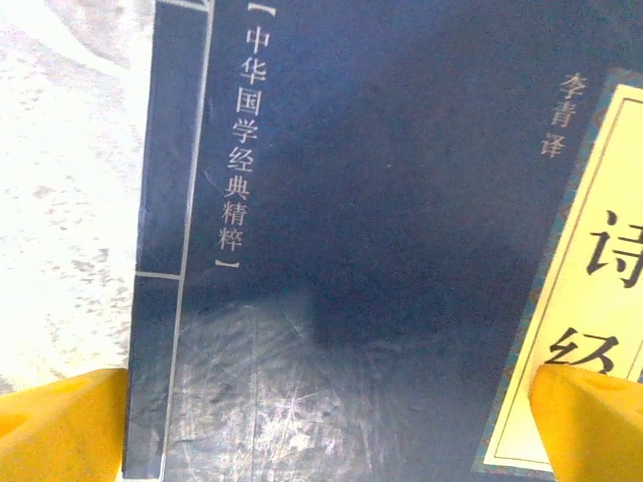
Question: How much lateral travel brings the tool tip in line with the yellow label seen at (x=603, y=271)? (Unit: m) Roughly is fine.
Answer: right 0.06

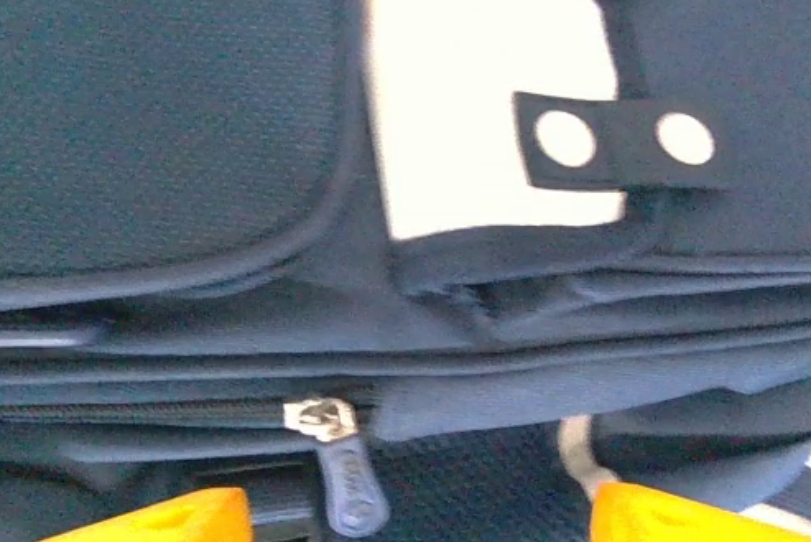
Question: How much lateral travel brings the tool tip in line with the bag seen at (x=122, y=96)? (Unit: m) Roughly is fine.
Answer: left 0.06

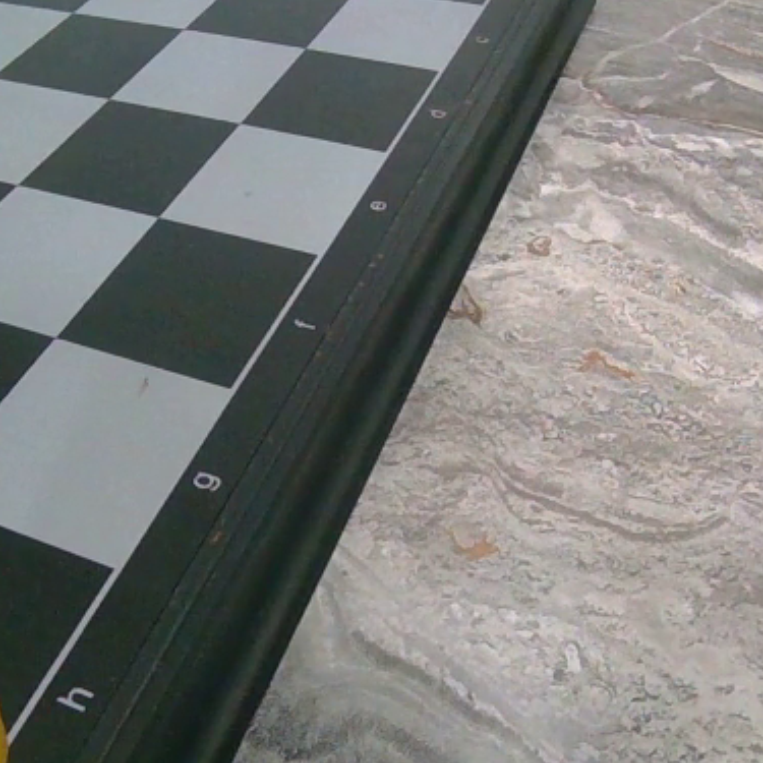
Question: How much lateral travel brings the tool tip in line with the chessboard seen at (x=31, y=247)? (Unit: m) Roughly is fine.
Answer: left 0.08

